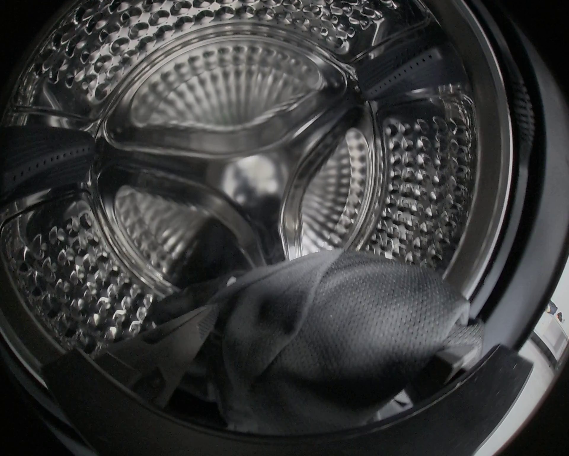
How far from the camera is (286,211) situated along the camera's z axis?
208 mm

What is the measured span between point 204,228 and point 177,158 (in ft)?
0.317

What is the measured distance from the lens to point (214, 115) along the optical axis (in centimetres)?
15.4

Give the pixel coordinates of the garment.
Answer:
(355,333)

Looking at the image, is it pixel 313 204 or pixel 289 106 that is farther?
pixel 313 204

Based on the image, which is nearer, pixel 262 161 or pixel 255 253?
pixel 262 161

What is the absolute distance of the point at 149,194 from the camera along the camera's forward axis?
0.544 ft

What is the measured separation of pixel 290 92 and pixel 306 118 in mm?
45

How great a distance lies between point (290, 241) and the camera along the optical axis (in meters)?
0.230

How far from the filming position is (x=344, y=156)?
23.9 cm

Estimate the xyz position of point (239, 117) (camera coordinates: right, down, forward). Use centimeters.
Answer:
(-5.4, -13.5, 16.0)

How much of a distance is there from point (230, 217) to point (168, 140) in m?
0.128

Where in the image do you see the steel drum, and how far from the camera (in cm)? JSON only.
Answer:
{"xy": [224, 101], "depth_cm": 15.3}

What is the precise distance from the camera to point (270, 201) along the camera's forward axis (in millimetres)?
196

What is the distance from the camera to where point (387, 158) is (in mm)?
211

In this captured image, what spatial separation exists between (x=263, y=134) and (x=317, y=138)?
0.250 ft

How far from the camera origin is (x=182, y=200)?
17.7 centimetres

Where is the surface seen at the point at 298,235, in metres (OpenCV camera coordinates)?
(0.023, 0.012, 0.236)
